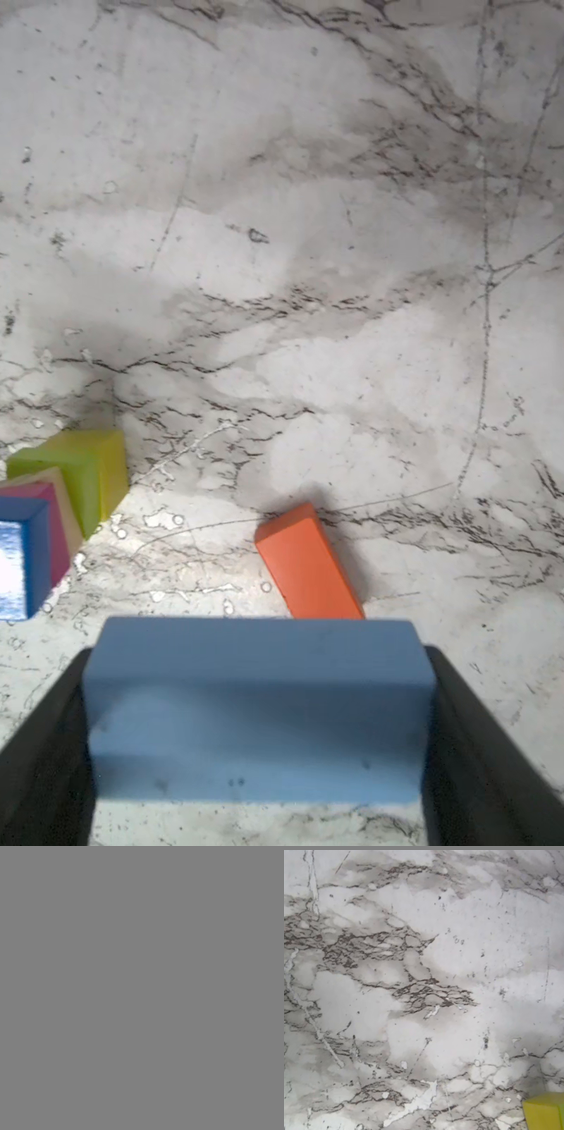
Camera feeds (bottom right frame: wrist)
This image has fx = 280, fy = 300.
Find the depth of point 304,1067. 16.3 centimeters
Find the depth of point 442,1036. 21.9 centimeters
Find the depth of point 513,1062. 24.7 centimeters
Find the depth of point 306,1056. 16.5 centimeters
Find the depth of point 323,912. 19.4 centimeters
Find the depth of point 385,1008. 20.2 centimeters
